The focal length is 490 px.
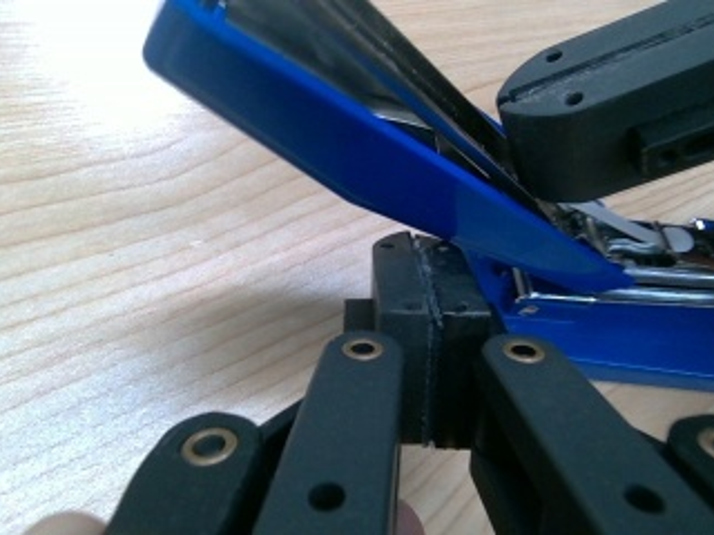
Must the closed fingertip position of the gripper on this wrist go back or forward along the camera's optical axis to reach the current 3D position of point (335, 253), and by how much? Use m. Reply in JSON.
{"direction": "forward", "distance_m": 0.022}

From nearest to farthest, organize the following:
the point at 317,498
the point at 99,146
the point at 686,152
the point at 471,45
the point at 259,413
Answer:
the point at 317,498 → the point at 686,152 → the point at 259,413 → the point at 99,146 → the point at 471,45

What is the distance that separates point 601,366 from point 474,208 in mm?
67

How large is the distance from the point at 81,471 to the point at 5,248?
54 millimetres

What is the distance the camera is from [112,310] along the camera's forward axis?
0.356 ft

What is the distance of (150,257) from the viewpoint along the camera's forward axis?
0.12 meters

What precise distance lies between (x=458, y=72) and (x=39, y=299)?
0.551 ft

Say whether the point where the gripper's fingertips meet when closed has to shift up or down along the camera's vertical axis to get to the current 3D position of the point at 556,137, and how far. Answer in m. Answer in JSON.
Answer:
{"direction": "up", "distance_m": 0.023}

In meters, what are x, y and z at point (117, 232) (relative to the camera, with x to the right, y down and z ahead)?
(-0.058, -0.008, 0.119)

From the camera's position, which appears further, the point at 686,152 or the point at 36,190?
the point at 36,190

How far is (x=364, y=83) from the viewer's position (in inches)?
2.89

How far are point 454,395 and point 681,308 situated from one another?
0.11m

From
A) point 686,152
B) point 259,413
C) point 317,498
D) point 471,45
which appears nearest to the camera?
point 317,498

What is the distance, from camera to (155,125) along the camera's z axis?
140 mm

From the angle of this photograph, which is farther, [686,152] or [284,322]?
[284,322]

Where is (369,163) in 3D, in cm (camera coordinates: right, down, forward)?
(0.2, -1.7, 7.7)

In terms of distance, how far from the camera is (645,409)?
0.441 feet

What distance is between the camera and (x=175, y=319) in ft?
0.36

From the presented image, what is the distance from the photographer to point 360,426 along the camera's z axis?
43mm

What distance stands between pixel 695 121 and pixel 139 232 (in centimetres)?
11.7

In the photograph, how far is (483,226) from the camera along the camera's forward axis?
9.1 centimetres

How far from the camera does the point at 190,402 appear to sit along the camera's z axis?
0.10 m

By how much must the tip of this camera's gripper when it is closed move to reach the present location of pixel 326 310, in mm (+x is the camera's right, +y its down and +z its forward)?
(-19, 9, 12)

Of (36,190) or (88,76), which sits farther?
(88,76)

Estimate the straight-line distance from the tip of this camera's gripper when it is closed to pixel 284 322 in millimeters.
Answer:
32

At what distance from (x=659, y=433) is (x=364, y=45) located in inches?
5.05

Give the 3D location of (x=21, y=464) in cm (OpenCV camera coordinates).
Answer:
(-6.2, 3.6, 8.9)
